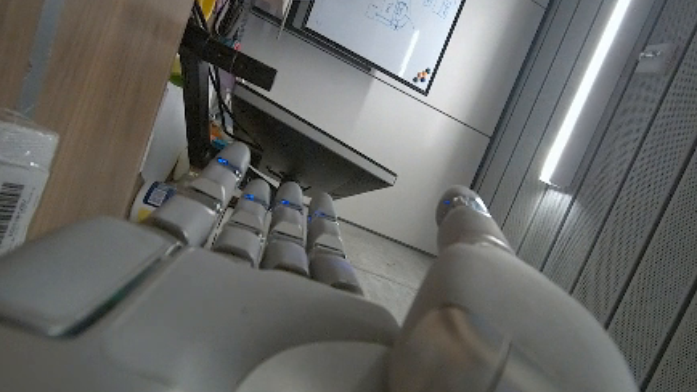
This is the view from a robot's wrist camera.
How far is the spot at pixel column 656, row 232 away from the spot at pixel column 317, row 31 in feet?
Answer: 5.6
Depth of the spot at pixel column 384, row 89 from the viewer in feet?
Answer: 7.2
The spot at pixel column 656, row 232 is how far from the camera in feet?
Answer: 4.2
